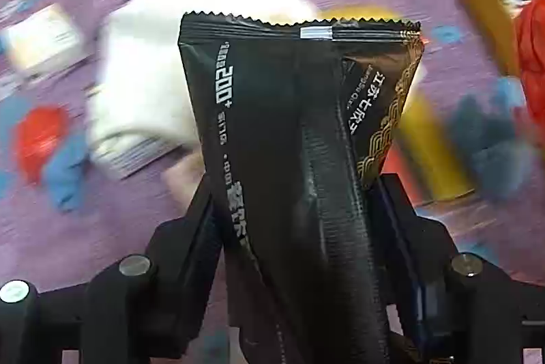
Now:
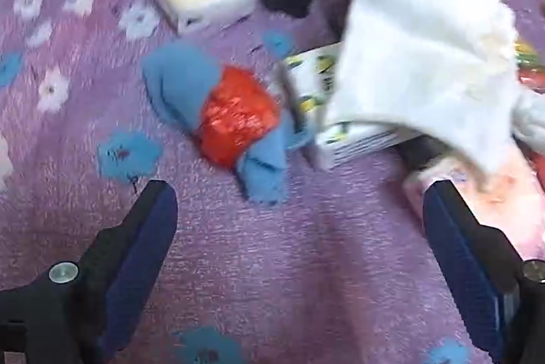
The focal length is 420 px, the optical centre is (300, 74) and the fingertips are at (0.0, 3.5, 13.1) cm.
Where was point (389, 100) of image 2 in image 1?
[136, 110]
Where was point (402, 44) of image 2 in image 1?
[155, 54]
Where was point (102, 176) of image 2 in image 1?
out of view
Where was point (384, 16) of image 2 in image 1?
[134, 35]
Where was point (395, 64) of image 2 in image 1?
[146, 75]
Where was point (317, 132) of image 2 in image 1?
[92, 148]
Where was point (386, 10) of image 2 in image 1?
[135, 30]
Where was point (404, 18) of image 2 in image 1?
[152, 33]
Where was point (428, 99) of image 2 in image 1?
[171, 102]
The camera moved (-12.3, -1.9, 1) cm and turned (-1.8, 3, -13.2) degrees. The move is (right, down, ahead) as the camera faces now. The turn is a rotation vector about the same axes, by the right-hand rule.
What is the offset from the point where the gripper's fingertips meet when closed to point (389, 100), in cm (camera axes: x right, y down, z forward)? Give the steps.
In image 1: (136, 110)
Lens distortion: small
Corrected for the turn = (136, 110) rotated by (1.8, -3, 13.2) degrees = (108, 56)
Shift in x = 108 - 389 = -281 px
Pixels from centre = 108 - 300 = -192 px
Depth = (focal length * move right - pixels from centre * move ahead) / shift = (420 * (-12.3) - (-192) * 1) / (-281) = (-5166 - (-192)) / (-281) = -4974 / (-281) = 17.7 cm
Right of the camera = (x - centre x) * depth / focal length = (389 - 300) * 17.7 / 420 = 3.8 cm
Down from the camera = (y - centre y) * depth / focal length = (100 - 74) * 17.7 / 420 = 1.1 cm
Offset = (right, down, depth) - fingertips = (3.8, 1.1, 17.7) - (0.0, 3.5, 13.1) = (3.8, -2.4, 4.6) cm
Between the fingers? no
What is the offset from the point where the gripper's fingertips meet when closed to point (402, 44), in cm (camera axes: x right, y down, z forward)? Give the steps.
In image 1: (155, 54)
Lens distortion: small
Corrected for the turn = (155, 54) rotated by (1.8, -3, 13.2) degrees = (140, 4)
Shift in x = 140 - 402 = -262 px
Pixels from centre = 140 - 300 = -160 px
Depth = (focal length * move right - pixels from centre * move ahead) / shift = (420 * (-12.3) - (-160) * 1) / (-262) = (-5166 - (-160)) / (-262) = -5006 / (-262) = 19.1 cm
Right of the camera = (x - centre x) * depth / focal length = (402 - 300) * 19.1 / 420 = 4.6 cm
Down from the camera = (y - centre y) * depth / focal length = (44 - 74) * 19.1 / 420 = -1.4 cm
Offset = (right, down, depth) - fingertips = (4.6, -1.4, 19.1) - (0.0, 3.5, 13.1) = (4.6, -4.9, 6.0) cm
Between the fingers? no
